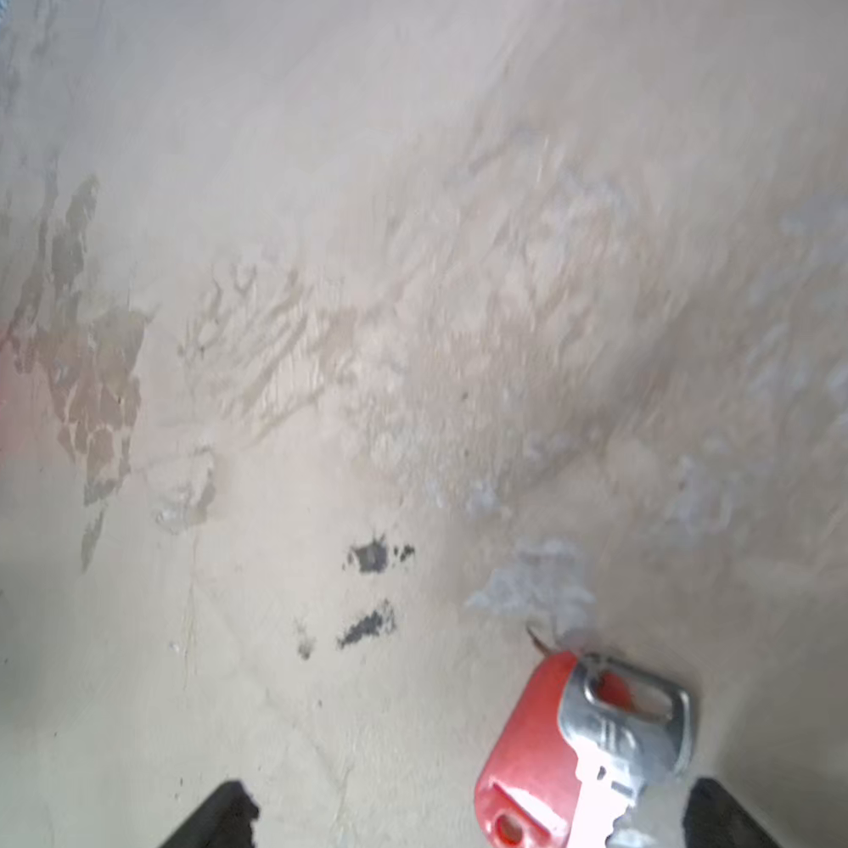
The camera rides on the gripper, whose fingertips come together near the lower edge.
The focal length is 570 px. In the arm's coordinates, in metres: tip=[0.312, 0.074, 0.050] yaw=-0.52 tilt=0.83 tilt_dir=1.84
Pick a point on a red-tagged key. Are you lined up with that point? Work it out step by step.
Red-tagged key: at (608, 760)
Going straight down, the gripper lands at: (536, 773)
Gap right in the image: about 0.015 m
Gap up in the image: about 0.005 m
Image right, in the arm's axes = (cos(yaw), sin(yaw)) = (cos(-0.52), sin(-0.52)) = (0.868, -0.497)
Image up, in the arm's axes = (-sin(yaw), cos(yaw)) = (0.497, 0.868)
Move = gap right * image right + gap up * image up = 0.015 * (0.868, -0.497) + 0.005 * (0.497, 0.868) = (0.016, -0.003) m
Target = tip + move = (0.312, 0.074) + (0.016, -0.003) = (0.328, 0.071) m
Length of the move = sqrt(0.016^2 + (-0.003)^2) = 0.016 m
Lined up (within 0.02 m)? 0.016 < 0.02, so yes
